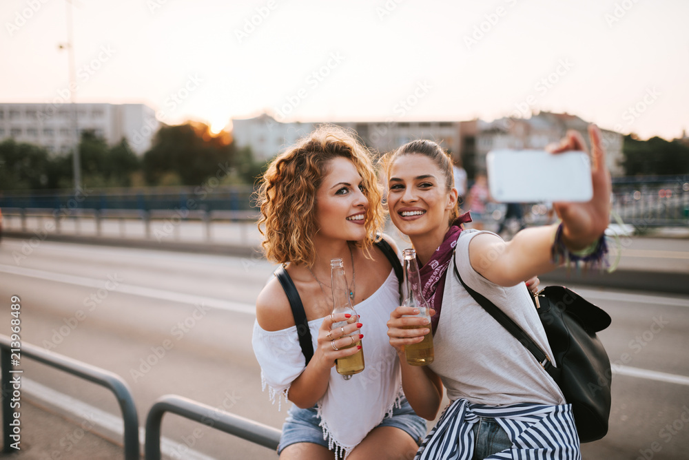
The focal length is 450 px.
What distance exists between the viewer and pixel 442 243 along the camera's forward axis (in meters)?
1.72

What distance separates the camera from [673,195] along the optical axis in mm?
10766

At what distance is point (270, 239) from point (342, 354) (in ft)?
2.62

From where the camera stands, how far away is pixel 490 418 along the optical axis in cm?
160

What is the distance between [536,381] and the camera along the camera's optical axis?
158 centimetres

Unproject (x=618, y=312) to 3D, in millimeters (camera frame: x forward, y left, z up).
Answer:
(6414, -3880, -1166)

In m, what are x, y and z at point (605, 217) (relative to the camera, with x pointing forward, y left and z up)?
(1.00, -0.58, 0.03)

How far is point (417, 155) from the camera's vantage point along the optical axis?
6.27ft

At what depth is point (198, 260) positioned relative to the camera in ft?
41.7

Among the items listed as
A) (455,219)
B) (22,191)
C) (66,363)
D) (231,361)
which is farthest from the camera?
(22,191)

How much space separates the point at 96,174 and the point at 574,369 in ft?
152

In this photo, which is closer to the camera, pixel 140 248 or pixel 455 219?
pixel 455 219

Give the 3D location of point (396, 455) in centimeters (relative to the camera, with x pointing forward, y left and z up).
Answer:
(195, -22, -97)

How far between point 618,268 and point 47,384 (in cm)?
896

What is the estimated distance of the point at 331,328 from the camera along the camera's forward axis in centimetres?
173

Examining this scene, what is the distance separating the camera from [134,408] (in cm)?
231

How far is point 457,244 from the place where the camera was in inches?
63.5

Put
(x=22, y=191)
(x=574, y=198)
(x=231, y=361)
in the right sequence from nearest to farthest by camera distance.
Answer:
(x=574, y=198)
(x=231, y=361)
(x=22, y=191)

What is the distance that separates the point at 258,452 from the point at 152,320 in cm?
420

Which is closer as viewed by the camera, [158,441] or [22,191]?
[158,441]

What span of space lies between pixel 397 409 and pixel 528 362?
0.83 metres

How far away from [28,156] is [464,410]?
47376mm

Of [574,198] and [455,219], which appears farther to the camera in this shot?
[455,219]
